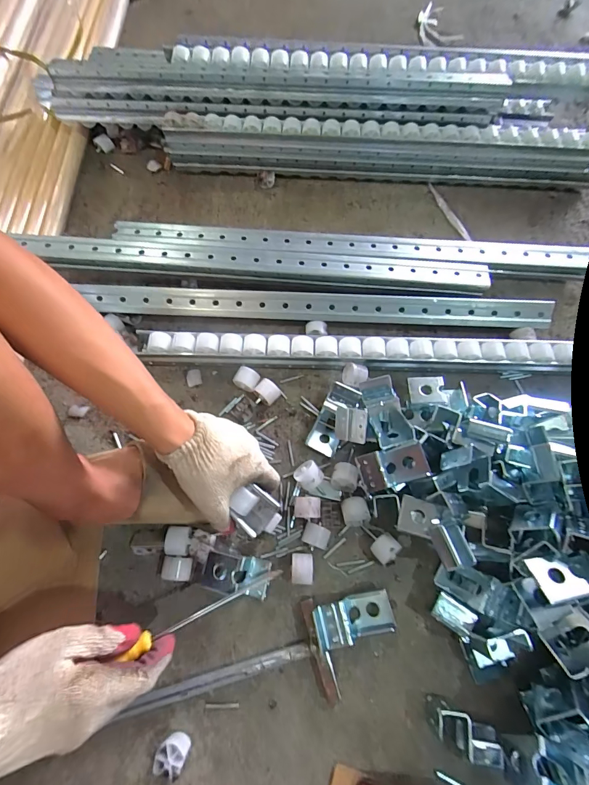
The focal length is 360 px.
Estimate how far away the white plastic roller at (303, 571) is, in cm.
45.1
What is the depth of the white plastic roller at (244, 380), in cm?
54.4
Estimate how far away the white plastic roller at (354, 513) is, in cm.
48.0
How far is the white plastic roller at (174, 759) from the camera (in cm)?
38.9
